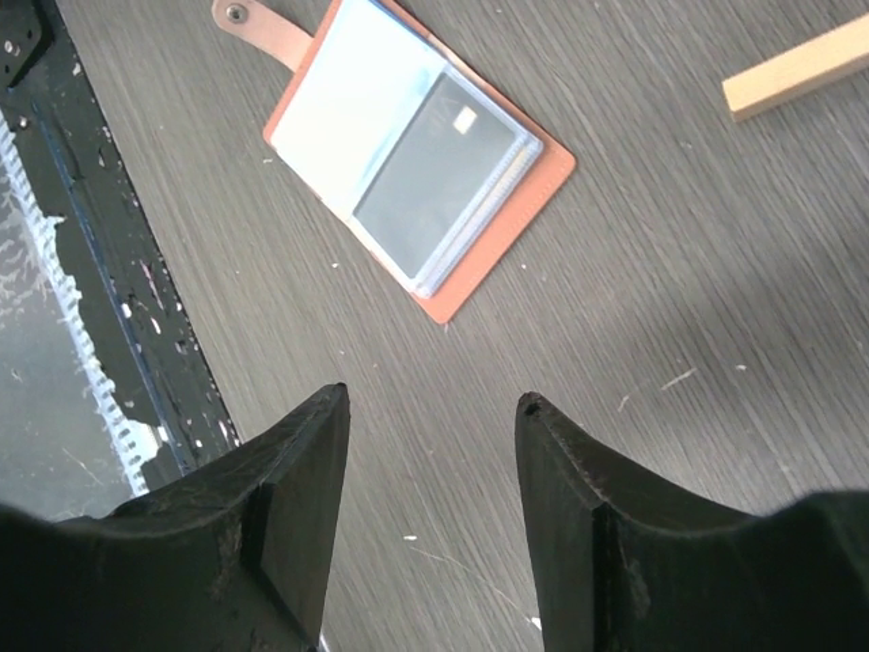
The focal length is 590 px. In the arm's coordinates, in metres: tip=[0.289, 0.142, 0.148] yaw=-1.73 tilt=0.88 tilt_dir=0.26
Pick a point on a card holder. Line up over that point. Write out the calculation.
Card holder: pixel (534, 169)
Going straight down, the gripper lands at: (566, 348)
Gap right in the picture ≈ -0.015 m
Gap up in the picture ≈ 0.082 m
Picture right, in the arm's axes = (cos(yaw), sin(yaw)) = (cos(-1.73), sin(-1.73)) = (-0.159, -0.987)
Picture up, in the arm's axes = (-sin(yaw), cos(yaw)) = (0.987, -0.159)
Move = gap right * picture right + gap up * picture up = -0.015 * (-0.159, -0.987) + 0.082 * (0.987, -0.159) = (0.083, 0.002) m
New position = tip + move = (0.289, 0.142) + (0.083, 0.002) = (0.372, 0.144) m
Distance to move = sqrt(0.083^2 + 0.002^2) = 0.083 m
Lined up already (within 0.02 m)? 0.083 >= 0.02, so no
